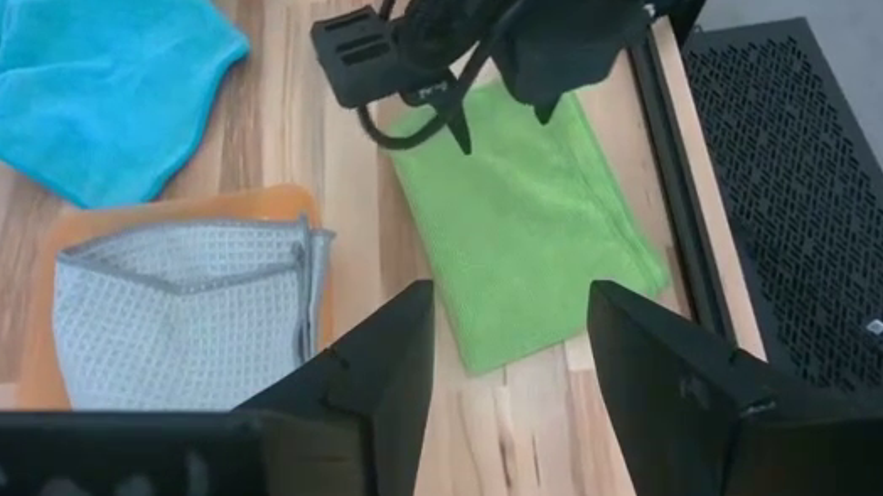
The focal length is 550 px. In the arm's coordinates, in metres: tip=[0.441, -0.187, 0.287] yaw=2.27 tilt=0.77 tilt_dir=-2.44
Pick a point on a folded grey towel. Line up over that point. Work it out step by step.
Folded grey towel: pixel (172, 312)
Spot straight below the gripper: (476, 402)
Offset right in the image ~ -0.211 m
Offset up in the image ~ 0.054 m
Image right, in the arm's axes = (cos(yaw), sin(yaw)) = (cos(2.27), sin(2.27)) = (-0.644, 0.765)
Image up, in the arm's axes = (-sin(yaw), cos(yaw)) = (-0.765, -0.644)
Move = offset right * image right + offset up * image up = -0.211 * (-0.644, 0.765) + 0.054 * (-0.765, -0.644) = (0.095, -0.196) m
Target = tip + move = (0.441, -0.187) + (0.095, -0.196) = (0.536, -0.383) m
Length of the move = sqrt(0.095**2 + (-0.196)**2) = 0.218 m
Lined up to begin with (within 0.02 m)? 0.218 >= 0.02, so no
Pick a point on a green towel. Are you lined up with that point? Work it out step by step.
Green towel: pixel (535, 228)
Spot straight below the gripper: (476, 402)
Offset right in the image ~ 0.044 m
Offset up in the image ~ 0.122 m
Image right, in the arm's axes = (cos(yaw), sin(yaw)) = (cos(2.27), sin(2.27)) = (-0.644, 0.765)
Image up, in the arm's axes = (-sin(yaw), cos(yaw)) = (-0.765, -0.644)
Move = offset right * image right + offset up * image up = 0.044 * (-0.644, 0.765) + 0.122 * (-0.765, -0.644) = (-0.122, -0.045) m
Target = tip + move = (0.441, -0.187) + (-0.122, -0.045) = (0.319, -0.232) m
Length of the move = sqrt((-0.122)**2 + (-0.045)**2) = 0.130 m
Lined up (within 0.02 m)? 0.130 >= 0.02, so no
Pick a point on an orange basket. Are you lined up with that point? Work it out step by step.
Orange basket: pixel (256, 206)
Spot straight below the gripper: (476, 402)
Offset right in the image ~ -0.158 m
Offset up in the image ~ 0.129 m
Image right, in the arm's axes = (cos(yaw), sin(yaw)) = (cos(2.27), sin(2.27)) = (-0.644, 0.765)
Image up, in the arm's axes = (-sin(yaw), cos(yaw)) = (-0.765, -0.644)
Move = offset right * image right + offset up * image up = -0.158 * (-0.644, 0.765) + 0.129 * (-0.765, -0.644) = (0.003, -0.204) m
Target = tip + move = (0.441, -0.187) + (0.003, -0.204) = (0.444, -0.391) m
Length of the move = sqrt(0.003**2 + (-0.204)**2) = 0.204 m
Lined up (within 0.02 m)? 0.204 >= 0.02, so no
